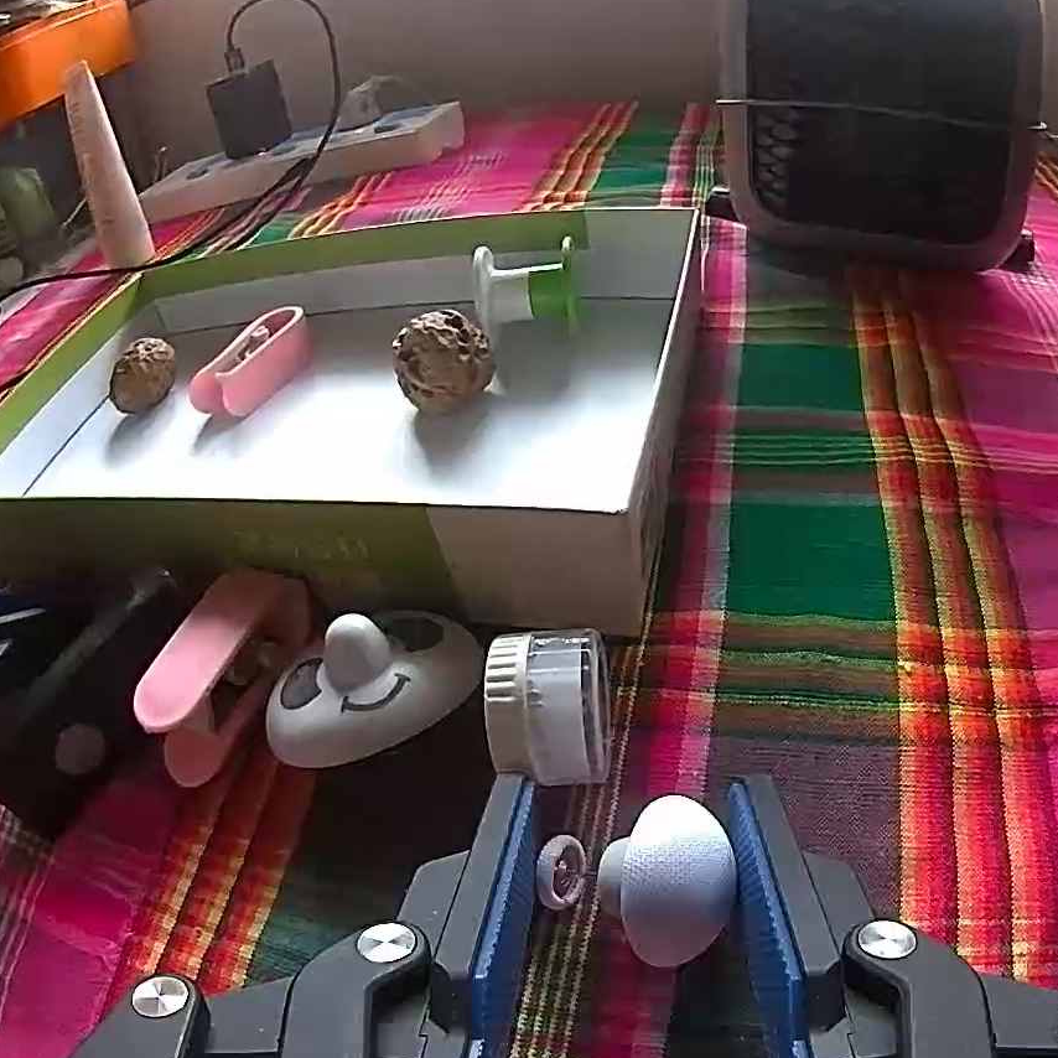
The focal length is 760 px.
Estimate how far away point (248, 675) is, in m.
0.14
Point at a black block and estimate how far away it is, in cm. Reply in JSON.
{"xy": [81, 704], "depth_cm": 13.3}
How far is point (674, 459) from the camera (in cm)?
19.3
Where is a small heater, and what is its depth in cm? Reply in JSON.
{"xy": [880, 97], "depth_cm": 20.6}
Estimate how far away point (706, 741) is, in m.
0.14
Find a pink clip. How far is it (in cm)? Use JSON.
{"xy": [217, 667], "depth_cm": 13.3}
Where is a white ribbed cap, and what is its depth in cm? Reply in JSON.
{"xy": [551, 704], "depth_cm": 12.0}
